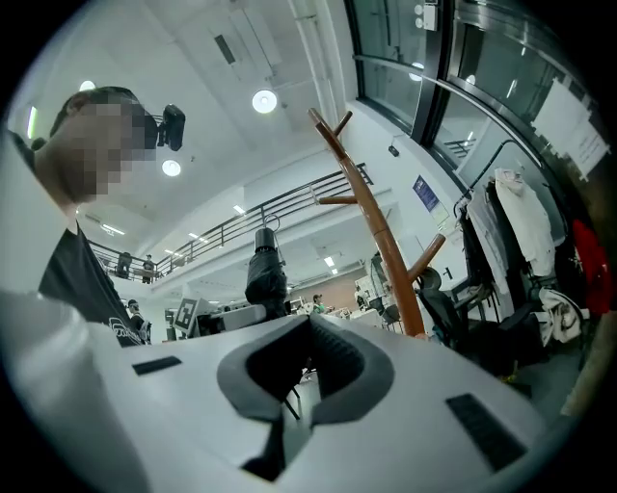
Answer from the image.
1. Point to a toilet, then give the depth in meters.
not found
2. Given point 340,292 and point 282,303, return the one closer to the camera.
point 282,303
3. How far away does the umbrella sit from the point where this was shot in meters?
0.22 m
4. Estimate the distance that separates point 200,228 and point 306,284. Measure in meters.
4.73 m
5. hey which is further back, the stand at 371,217 or point 415,248
point 415,248
